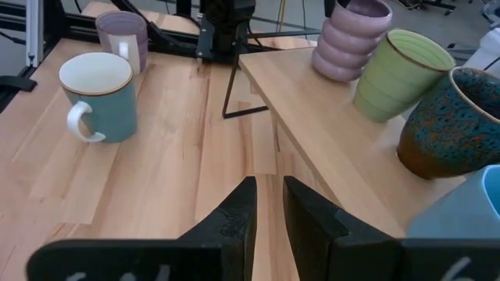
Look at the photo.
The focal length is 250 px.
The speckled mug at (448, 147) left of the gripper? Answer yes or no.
no
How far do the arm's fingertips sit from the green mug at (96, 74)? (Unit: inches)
13.8 in from the fingertips.
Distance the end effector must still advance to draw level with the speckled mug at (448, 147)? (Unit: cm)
14.2 cm from the fingertips.
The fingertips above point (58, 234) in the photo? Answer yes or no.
Yes.
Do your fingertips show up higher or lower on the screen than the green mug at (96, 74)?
The fingertips are lower in the photo.
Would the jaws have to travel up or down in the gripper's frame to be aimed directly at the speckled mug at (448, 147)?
It's down in the gripper's frame.
